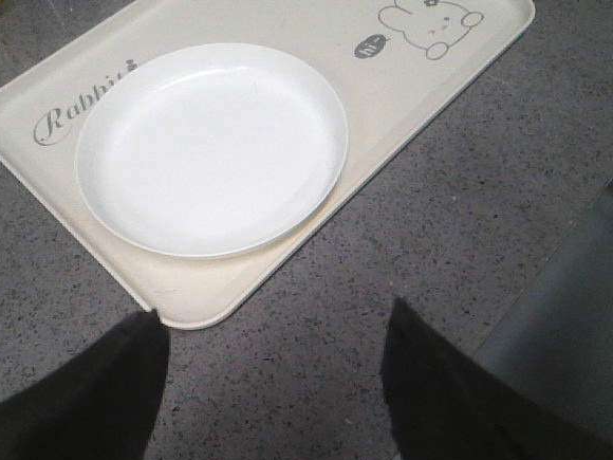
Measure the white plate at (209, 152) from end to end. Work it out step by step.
Actual size: about 18.2 cm
Edges: (78, 173), (347, 128)
Size in pixels = sqrt((347 - 78)^2 + (173 - 128)^2) = 273 px
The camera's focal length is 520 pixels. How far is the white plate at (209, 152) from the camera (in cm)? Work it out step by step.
Depth = focal length * actual size / size in pixels = 520 * 18.2 / 273 = 34.7 cm
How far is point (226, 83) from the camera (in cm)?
39.6
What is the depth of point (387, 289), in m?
0.306
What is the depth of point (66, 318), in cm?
31.3
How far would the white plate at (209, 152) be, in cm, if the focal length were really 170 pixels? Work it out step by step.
Depth = focal length * actual size / size in pixels = 170 * 18.2 / 273 = 11.3 cm
